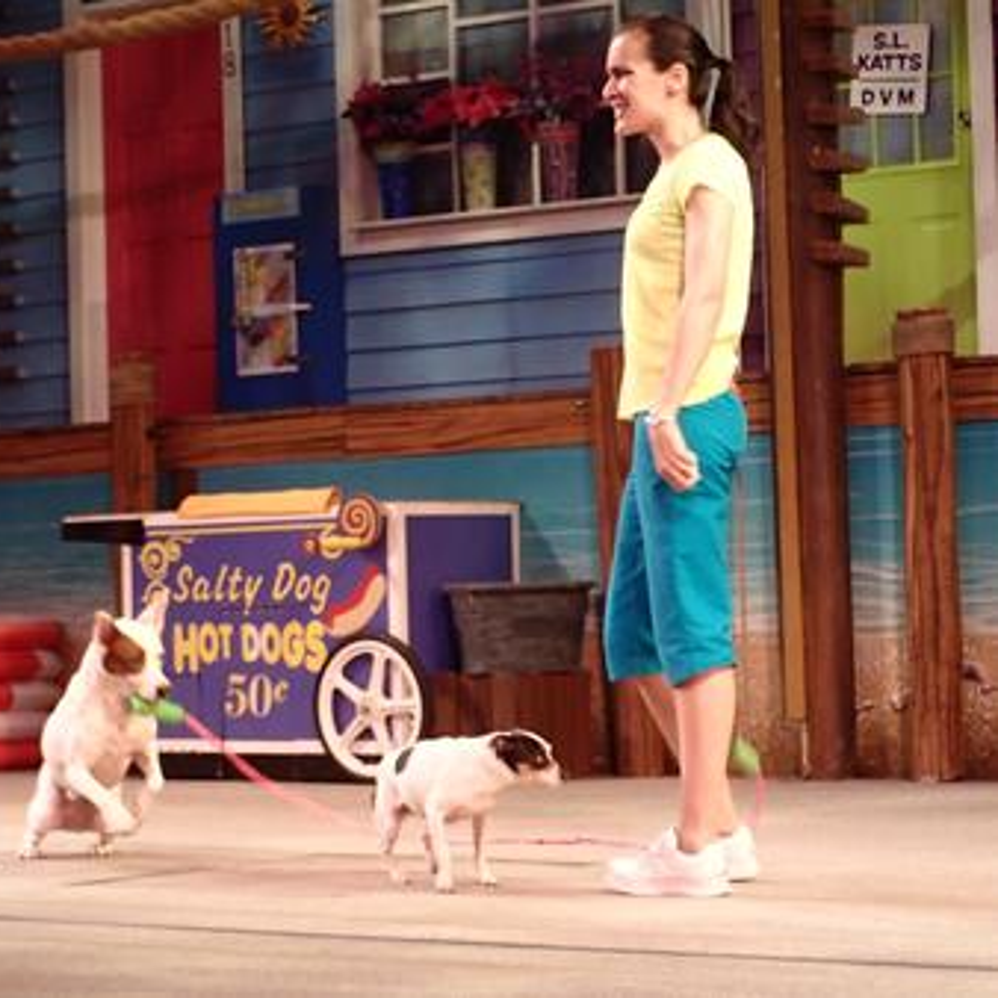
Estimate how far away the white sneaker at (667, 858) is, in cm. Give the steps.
Edge pixels: (605, 867), (727, 870)
Physical size parallel to the image plane ≈ 23.8 cm
Size in the image = √((727 − 605)² + (870 − 867)²) = 122 px
Focal length ≈ 3070 px
Depth = focal length × physical size / size in the image = 3070 × 23.8 / 122 = 598.9 cm
